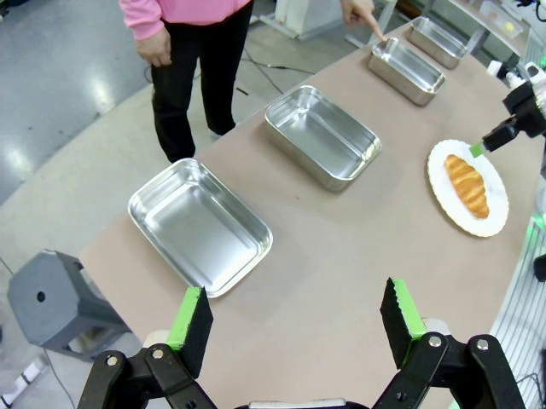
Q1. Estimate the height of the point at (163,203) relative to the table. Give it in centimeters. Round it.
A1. Approximately 2 cm

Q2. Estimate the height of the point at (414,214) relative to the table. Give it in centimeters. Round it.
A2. Approximately 0 cm

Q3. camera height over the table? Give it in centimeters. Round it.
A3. Approximately 43 cm

